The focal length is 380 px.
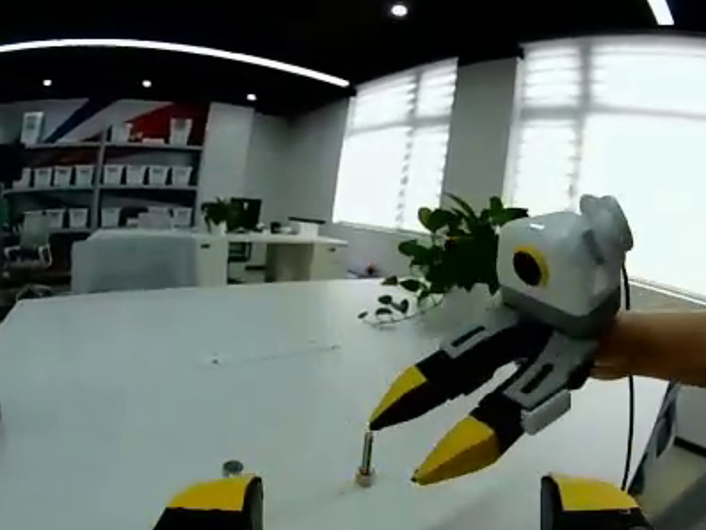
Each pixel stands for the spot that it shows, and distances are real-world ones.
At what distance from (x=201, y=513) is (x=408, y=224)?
12.170 ft

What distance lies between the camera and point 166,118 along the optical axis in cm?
466.6

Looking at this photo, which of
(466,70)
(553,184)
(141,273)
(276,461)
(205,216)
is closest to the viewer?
(276,461)

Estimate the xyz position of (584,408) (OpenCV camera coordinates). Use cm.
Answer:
(39.7, 23.8, 52.6)

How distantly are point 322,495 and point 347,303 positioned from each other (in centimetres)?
81.9

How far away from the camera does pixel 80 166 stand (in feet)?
12.392

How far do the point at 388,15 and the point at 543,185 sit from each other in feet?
7.735

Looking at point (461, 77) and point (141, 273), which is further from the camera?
point (461, 77)

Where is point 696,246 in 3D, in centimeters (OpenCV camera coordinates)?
(201.3, -20.4, 155.2)

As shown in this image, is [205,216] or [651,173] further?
[205,216]

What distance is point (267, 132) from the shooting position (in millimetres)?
5724

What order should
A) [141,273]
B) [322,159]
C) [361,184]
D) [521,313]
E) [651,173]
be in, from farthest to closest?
[322,159]
[361,184]
[651,173]
[141,273]
[521,313]

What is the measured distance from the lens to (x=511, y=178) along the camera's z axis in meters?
2.695

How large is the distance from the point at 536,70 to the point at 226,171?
437.3 cm

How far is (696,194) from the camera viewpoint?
1550mm

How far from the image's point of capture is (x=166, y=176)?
469.6 centimetres

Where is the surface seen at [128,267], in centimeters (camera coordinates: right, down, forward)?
(-68.5, -1.4, 100.8)

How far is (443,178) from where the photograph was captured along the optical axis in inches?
126.37

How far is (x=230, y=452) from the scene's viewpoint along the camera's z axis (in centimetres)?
35.8

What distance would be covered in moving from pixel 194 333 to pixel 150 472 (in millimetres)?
436

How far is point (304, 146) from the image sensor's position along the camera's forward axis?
5.412 meters

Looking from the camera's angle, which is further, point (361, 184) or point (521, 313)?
point (361, 184)

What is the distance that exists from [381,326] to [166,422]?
60.8 cm
